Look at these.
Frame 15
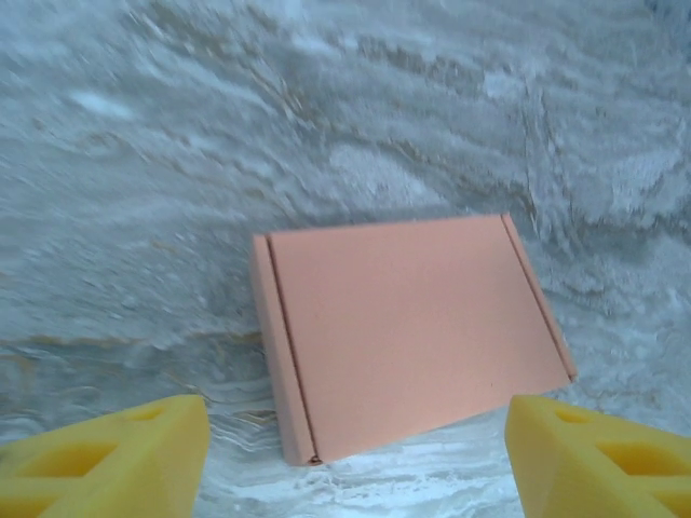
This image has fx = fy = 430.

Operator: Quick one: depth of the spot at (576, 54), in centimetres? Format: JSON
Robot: {"result_cm": 45.1}
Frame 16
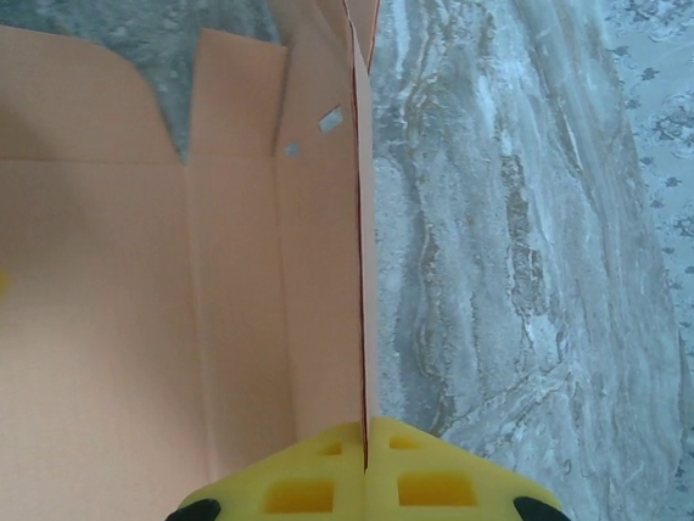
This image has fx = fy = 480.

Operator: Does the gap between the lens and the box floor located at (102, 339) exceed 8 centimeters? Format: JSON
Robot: {"result": true}
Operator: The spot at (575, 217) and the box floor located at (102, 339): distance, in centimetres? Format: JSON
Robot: {"result_cm": 34.8}
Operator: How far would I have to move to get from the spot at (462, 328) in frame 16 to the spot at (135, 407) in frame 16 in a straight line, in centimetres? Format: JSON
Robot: {"result_cm": 18.9}
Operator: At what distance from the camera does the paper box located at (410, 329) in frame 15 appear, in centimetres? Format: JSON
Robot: {"result_cm": 20.1}
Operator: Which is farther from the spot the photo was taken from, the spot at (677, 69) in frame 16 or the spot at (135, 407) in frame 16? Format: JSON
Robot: {"result": "spot at (677, 69) in frame 16"}
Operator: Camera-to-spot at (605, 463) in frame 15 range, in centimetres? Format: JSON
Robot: {"result_cm": 6.2}
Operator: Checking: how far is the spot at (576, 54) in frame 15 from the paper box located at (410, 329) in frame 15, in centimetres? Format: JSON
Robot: {"result_cm": 41.6}
